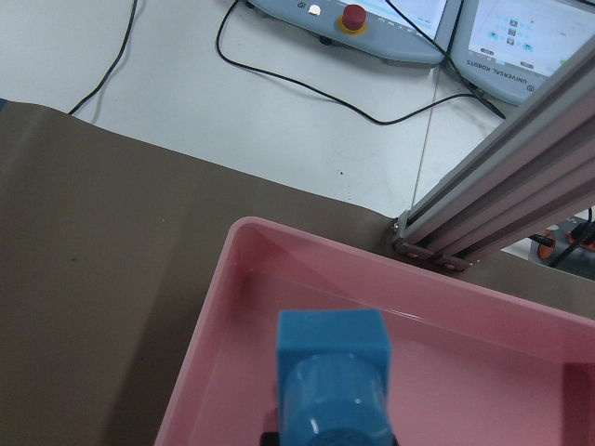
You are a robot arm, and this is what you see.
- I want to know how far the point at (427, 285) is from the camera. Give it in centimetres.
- 27.9 centimetres
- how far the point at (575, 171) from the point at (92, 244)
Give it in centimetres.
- 33.4 centimetres
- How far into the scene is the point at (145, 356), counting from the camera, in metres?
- 0.326 metres
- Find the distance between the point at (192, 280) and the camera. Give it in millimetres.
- 348 millimetres
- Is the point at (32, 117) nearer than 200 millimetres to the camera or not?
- no
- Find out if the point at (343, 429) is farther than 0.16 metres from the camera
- no
